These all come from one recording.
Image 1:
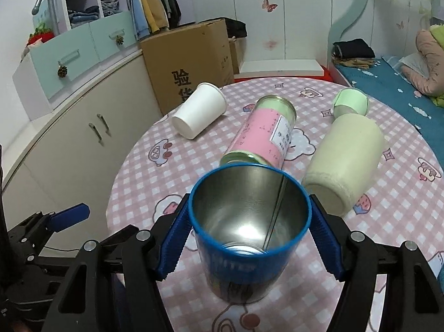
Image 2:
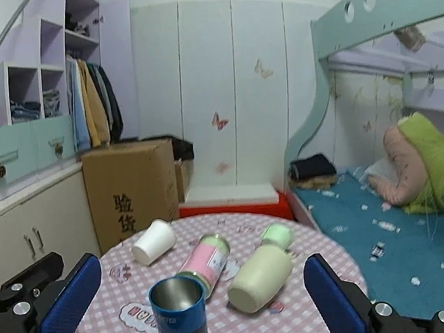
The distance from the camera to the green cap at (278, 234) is 49.5 centimeters.
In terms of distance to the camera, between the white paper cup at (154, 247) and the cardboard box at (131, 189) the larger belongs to the cardboard box.
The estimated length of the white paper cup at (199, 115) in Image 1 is 10.4 centimeters.
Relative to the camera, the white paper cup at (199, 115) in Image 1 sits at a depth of 31.4 centimeters.
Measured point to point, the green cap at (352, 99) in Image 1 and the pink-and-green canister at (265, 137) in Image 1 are 17.8 centimeters apart.
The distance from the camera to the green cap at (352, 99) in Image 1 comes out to 28.3 centimeters.
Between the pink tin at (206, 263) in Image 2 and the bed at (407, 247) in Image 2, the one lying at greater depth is the bed.
